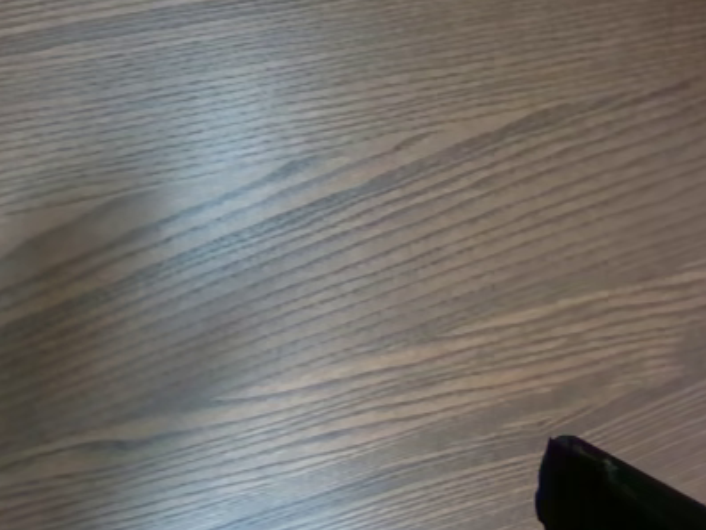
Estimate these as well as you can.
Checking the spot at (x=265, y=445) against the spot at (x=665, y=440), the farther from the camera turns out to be the spot at (x=665, y=440).
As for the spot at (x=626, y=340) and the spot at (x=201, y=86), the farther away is the spot at (x=626, y=340).
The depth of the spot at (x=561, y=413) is 394 mm.
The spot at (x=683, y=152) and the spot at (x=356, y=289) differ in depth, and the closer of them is the spot at (x=356, y=289).
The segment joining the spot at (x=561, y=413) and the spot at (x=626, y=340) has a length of 66 mm.
